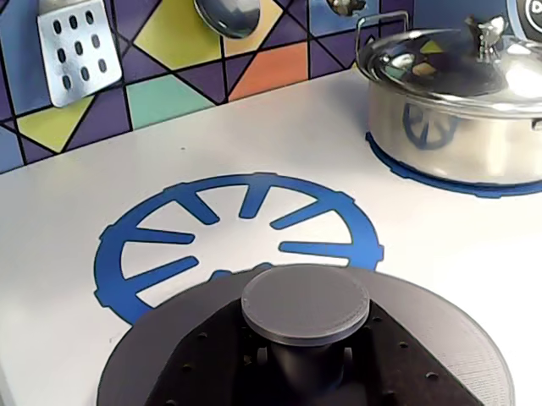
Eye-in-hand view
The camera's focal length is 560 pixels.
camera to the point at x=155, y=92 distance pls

~28.1 centimetres.

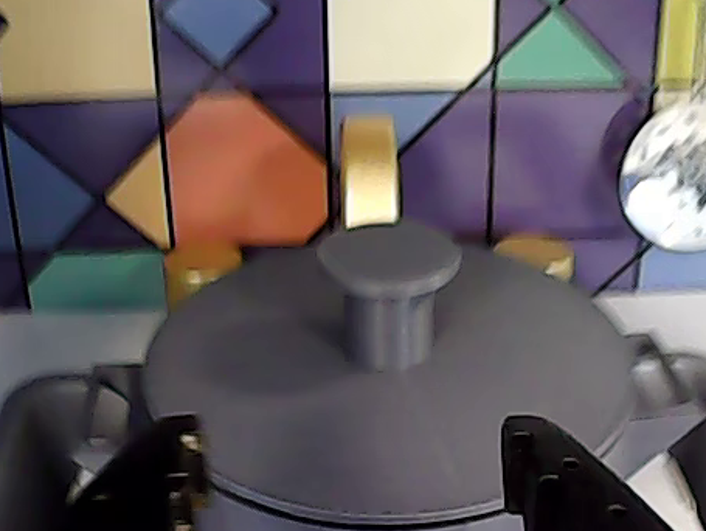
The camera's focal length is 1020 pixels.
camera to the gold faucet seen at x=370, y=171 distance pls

~27.6 centimetres.

